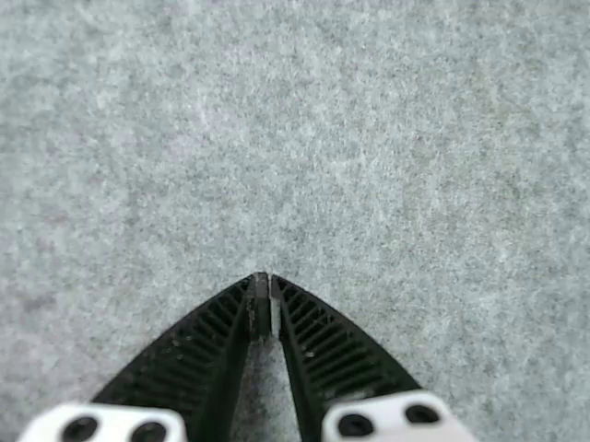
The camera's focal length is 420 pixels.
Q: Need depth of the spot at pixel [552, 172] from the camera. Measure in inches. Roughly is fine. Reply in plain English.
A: Around 6 inches.
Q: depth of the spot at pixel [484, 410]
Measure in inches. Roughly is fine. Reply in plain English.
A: Depth: 6 inches.
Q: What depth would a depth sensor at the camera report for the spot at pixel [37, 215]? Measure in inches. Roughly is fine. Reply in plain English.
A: 6 inches or so.
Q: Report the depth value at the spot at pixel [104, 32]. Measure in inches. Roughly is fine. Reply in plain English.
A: 6 inches.
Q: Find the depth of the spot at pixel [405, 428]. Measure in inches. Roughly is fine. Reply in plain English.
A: The depth is 3 inches.
